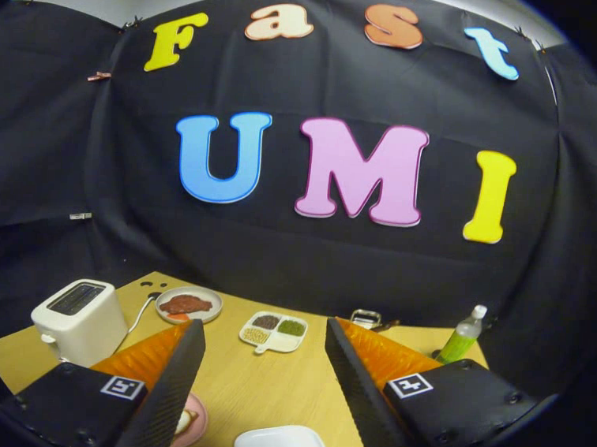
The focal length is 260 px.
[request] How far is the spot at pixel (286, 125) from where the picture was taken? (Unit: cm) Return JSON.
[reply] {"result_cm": 65.6}
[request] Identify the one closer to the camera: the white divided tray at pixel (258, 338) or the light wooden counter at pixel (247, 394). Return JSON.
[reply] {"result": "light wooden counter"}
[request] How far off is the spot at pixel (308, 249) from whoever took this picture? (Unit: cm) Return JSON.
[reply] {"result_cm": 72.7}
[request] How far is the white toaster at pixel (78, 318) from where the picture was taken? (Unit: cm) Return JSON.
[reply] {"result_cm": 29.9}
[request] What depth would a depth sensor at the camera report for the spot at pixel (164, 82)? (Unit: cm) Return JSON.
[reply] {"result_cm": 69.2}
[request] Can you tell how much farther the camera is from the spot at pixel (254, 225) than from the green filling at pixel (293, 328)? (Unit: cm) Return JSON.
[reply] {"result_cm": 13.7}
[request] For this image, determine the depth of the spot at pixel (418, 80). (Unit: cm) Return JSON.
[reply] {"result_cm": 55.6}
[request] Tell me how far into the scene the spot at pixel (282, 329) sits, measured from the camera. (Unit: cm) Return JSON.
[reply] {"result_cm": 59.9}
